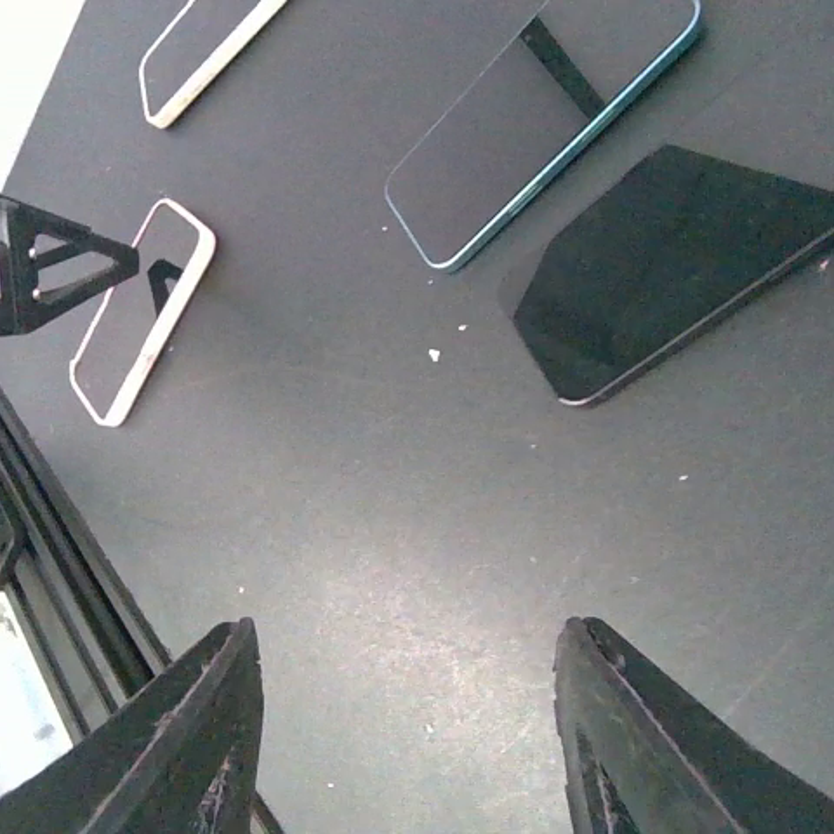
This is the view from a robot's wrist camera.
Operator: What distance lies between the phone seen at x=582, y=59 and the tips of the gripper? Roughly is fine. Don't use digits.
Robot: Twenty-eight centimetres.
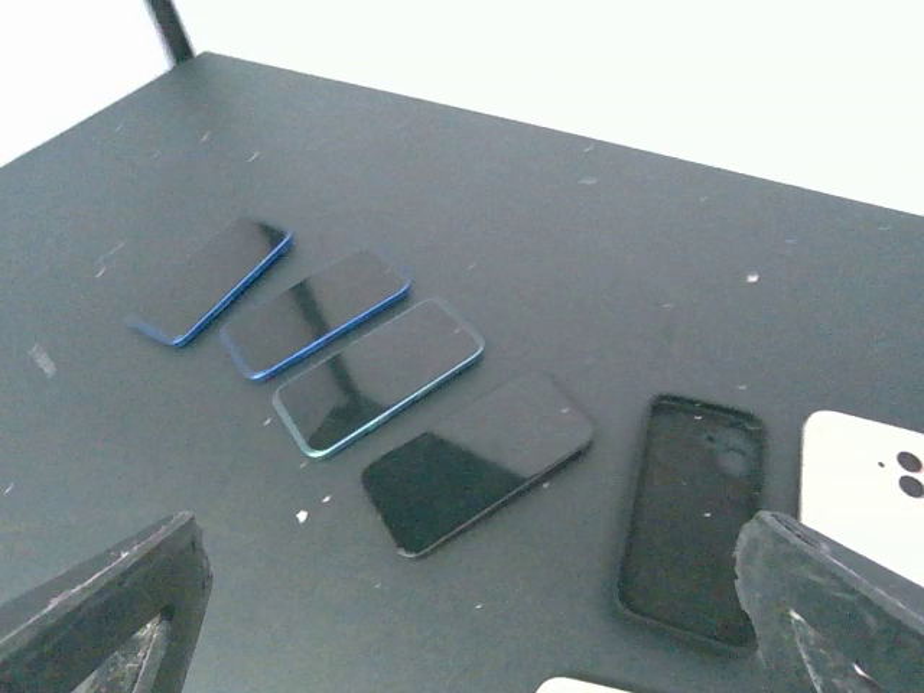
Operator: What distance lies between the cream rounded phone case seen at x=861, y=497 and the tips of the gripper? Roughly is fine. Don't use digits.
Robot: Thirty-three centimetres.
